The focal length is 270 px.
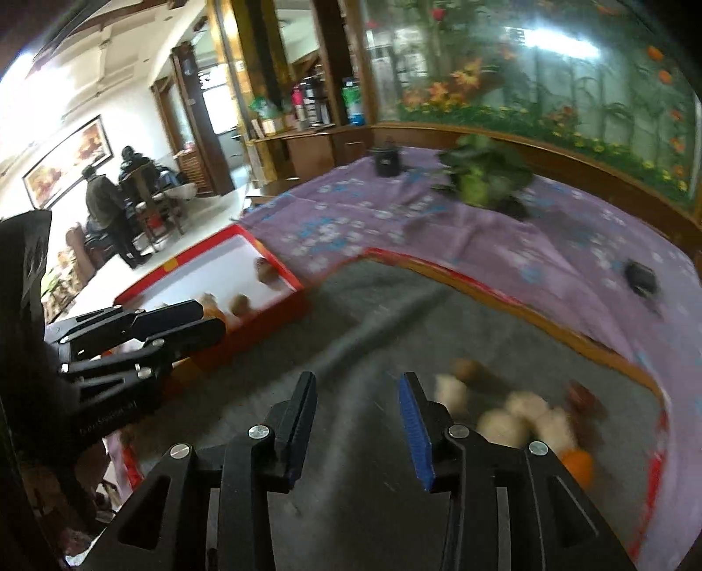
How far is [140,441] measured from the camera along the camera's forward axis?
17.5 centimetres

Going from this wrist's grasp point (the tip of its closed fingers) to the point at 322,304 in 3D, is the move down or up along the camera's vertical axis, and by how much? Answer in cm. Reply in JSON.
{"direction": "up", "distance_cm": 4.5}

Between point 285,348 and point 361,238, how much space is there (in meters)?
0.188

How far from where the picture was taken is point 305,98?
4.698 feet

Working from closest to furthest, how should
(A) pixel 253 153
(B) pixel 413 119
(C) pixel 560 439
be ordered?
(C) pixel 560 439 → (B) pixel 413 119 → (A) pixel 253 153

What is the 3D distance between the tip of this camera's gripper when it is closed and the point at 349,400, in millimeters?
72

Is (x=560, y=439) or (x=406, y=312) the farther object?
(x=406, y=312)

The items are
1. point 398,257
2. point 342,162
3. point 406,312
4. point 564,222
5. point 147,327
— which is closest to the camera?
point 147,327

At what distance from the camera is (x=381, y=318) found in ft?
0.791

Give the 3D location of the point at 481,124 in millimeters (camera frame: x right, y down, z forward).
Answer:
(599, -888, 940)

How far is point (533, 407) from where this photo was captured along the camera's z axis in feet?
0.482

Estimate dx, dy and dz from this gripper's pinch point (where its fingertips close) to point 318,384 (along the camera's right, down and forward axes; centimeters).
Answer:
(-2.9, 1.9, 7.6)

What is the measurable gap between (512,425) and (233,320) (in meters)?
0.266

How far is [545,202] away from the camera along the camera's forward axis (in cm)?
37.2

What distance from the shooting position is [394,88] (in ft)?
3.537

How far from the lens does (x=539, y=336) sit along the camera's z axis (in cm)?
19.7

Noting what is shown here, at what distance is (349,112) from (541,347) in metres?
1.612

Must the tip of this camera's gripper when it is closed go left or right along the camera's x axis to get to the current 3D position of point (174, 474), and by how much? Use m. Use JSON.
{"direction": "left", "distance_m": 0.051}

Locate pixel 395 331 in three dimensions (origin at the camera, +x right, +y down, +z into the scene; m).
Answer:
(0.035, 0.016, 0.231)

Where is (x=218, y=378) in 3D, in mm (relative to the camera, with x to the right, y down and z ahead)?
(-124, 60, 221)

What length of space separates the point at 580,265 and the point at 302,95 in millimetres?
1996

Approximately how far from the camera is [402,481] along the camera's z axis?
14.8 cm

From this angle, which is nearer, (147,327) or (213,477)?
(213,477)

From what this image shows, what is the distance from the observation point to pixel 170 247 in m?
2.424

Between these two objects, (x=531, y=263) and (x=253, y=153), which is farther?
(x=253, y=153)

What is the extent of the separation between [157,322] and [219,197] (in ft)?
12.816

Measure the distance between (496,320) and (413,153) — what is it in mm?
576
